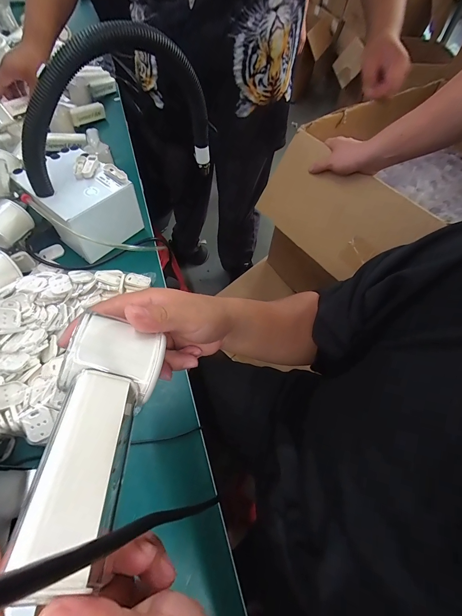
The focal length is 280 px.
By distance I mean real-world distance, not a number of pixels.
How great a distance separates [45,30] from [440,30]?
6.703ft

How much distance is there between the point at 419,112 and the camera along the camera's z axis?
1.292 ft

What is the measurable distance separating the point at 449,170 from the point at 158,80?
2.395 feet

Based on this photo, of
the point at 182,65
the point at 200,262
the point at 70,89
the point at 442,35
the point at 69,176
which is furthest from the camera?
the point at 442,35

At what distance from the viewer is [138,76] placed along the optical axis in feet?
2.189

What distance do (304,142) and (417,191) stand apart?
0.973 ft

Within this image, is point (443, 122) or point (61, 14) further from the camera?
point (61, 14)

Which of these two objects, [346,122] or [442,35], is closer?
[346,122]

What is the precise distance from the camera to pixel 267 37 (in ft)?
1.799

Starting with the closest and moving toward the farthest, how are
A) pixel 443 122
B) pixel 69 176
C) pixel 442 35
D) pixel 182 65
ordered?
pixel 443 122 < pixel 182 65 < pixel 69 176 < pixel 442 35

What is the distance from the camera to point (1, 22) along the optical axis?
3.148 feet

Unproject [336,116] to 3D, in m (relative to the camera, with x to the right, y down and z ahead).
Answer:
(0.224, -0.407, 0.602)

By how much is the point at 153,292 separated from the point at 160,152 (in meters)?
0.897

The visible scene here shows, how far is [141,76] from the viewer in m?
0.655

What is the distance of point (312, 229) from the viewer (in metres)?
0.664

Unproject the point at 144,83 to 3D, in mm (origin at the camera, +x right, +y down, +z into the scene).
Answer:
(-203, -526, 666)

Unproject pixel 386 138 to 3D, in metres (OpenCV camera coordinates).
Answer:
(0.236, -0.257, 0.431)

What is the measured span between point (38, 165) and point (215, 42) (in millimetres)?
399

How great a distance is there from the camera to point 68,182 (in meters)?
0.462

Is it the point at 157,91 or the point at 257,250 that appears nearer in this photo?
the point at 157,91

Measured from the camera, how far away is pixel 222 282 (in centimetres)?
139.5

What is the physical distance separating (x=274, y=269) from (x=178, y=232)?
60.5cm

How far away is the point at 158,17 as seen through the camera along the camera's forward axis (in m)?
0.540
